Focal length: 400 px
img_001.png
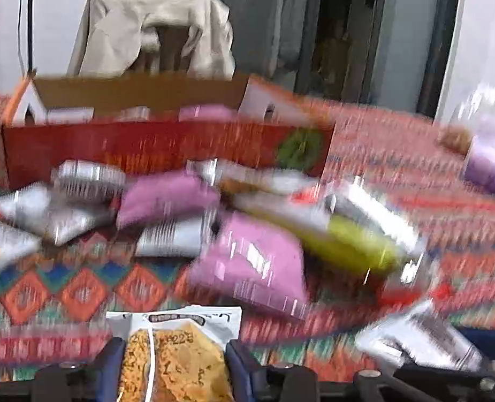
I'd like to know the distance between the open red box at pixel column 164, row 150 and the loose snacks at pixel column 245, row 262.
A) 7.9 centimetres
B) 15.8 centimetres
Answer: B)
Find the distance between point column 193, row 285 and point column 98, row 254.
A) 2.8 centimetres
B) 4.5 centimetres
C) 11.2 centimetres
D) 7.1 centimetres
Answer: D)
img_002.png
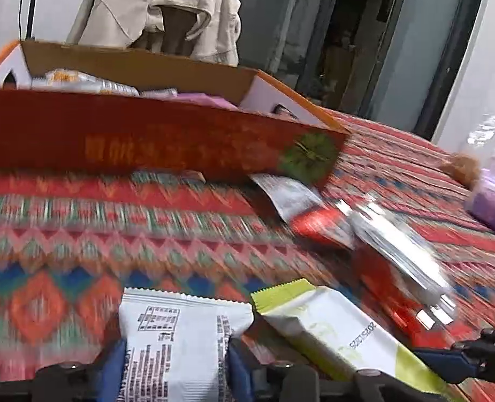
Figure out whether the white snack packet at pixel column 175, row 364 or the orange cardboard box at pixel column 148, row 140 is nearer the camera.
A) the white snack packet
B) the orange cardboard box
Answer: A)
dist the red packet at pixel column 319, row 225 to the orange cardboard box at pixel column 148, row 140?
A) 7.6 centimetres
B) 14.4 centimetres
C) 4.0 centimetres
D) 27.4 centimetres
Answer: B)
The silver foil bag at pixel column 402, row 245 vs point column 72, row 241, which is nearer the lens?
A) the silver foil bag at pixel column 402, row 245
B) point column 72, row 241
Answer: B)
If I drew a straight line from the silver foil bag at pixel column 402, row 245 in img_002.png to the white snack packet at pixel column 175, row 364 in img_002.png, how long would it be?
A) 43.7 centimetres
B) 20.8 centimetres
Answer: B)
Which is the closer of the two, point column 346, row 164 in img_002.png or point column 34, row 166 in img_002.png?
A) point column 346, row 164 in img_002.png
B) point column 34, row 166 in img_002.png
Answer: B)
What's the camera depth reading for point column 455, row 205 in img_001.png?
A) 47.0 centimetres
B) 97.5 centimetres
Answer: A)
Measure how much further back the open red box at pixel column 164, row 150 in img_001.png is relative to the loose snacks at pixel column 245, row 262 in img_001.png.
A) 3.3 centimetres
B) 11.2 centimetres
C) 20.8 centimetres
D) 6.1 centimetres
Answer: B)
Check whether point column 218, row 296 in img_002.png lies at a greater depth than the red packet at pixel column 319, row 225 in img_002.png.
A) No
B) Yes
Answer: A)
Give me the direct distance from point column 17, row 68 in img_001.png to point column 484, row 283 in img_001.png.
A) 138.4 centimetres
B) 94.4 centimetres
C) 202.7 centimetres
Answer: C)
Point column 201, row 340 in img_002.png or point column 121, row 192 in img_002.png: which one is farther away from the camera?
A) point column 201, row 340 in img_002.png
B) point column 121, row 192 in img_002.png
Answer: B)
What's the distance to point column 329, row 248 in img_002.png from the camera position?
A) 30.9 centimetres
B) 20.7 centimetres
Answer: A)
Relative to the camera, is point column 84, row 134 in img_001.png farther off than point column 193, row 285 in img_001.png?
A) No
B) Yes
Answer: B)
